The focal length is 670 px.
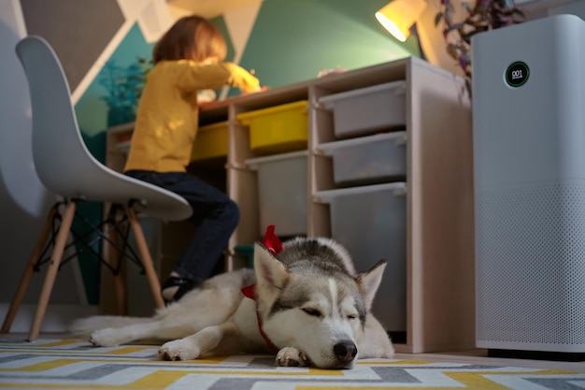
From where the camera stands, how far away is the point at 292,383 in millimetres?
1273

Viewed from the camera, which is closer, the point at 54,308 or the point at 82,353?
the point at 82,353

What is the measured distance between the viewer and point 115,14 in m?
3.63

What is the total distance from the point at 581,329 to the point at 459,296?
1.91 ft

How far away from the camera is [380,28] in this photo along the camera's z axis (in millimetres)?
3162

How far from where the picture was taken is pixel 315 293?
5.50ft

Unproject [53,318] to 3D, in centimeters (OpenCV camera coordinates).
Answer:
(-114, 59, 323)

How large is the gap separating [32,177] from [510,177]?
222cm

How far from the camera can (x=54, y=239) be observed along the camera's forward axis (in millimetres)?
2758

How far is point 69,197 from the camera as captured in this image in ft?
8.63

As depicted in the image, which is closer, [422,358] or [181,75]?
[422,358]

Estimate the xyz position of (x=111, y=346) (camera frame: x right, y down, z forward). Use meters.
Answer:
(-0.55, 0.46, 2.04)

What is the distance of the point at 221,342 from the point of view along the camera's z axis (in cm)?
196

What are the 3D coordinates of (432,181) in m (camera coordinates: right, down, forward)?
(0.50, -0.05, 2.43)

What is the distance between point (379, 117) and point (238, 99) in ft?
2.44

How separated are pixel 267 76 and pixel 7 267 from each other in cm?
173

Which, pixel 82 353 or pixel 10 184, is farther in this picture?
pixel 10 184

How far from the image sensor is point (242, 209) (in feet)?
9.96

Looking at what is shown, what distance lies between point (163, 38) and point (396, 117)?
1.28 meters

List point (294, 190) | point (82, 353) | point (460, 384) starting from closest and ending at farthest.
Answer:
point (460, 384)
point (82, 353)
point (294, 190)

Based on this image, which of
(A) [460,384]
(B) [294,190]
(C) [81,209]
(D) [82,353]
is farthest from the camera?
(C) [81,209]

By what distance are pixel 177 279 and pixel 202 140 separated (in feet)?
2.55

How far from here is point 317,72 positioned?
3.64 metres
